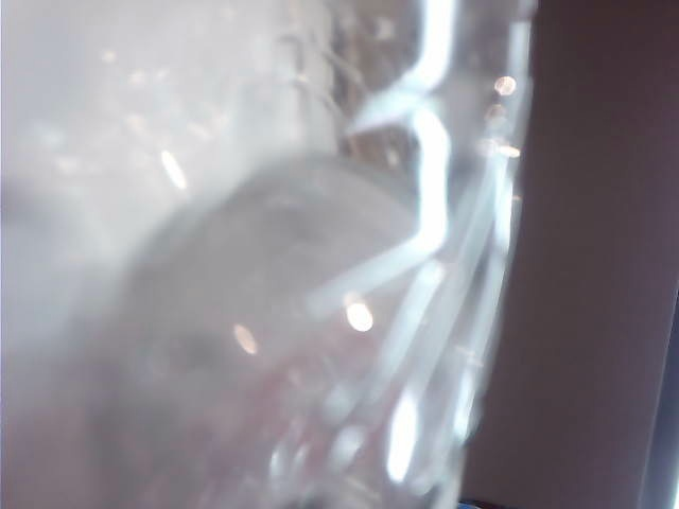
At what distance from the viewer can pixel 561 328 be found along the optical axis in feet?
1.708

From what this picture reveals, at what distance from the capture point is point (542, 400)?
0.535 meters

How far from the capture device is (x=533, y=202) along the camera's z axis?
0.509 metres
